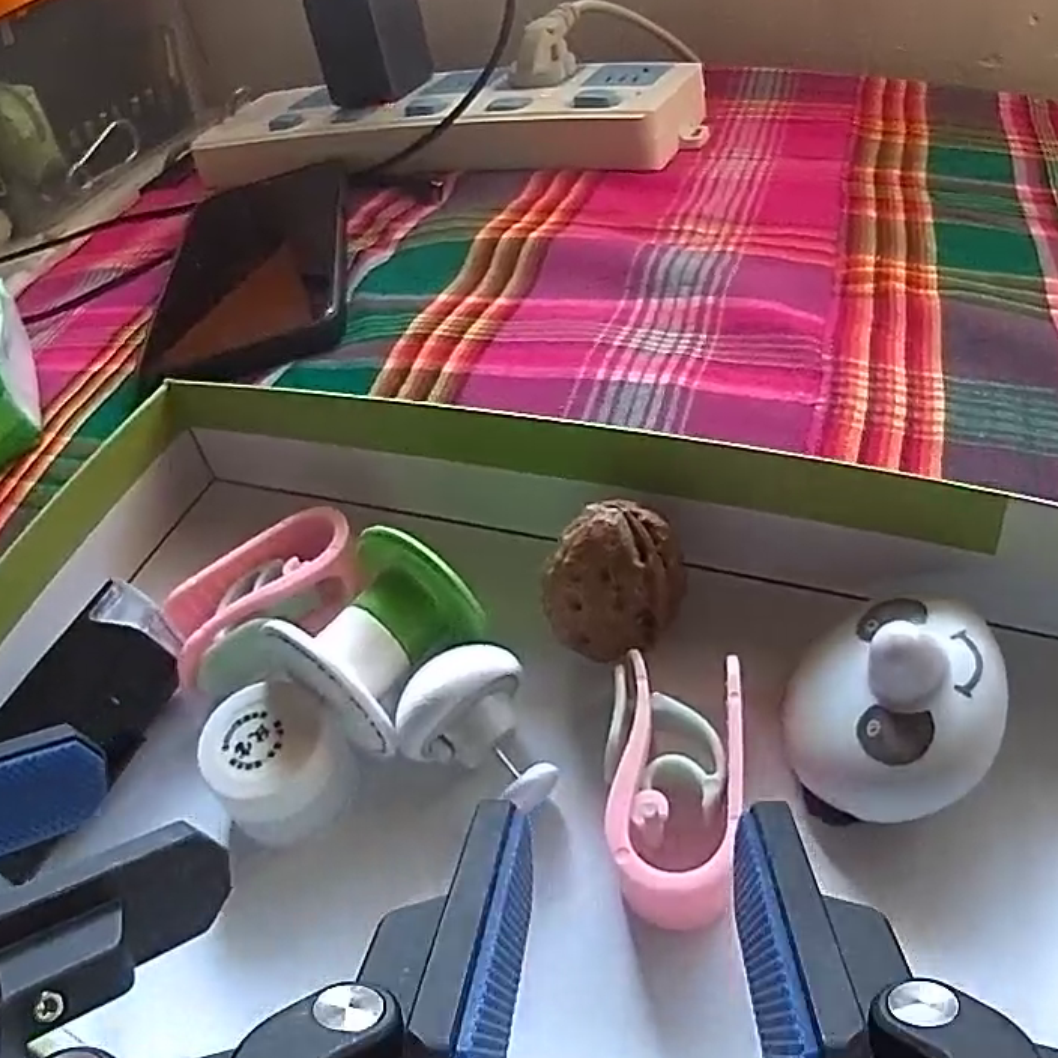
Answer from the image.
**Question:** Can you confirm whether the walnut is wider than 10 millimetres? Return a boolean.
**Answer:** true

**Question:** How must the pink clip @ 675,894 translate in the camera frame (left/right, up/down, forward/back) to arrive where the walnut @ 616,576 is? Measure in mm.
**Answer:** left: 9 millimetres, up: 49 millimetres and forward: 29 millimetres

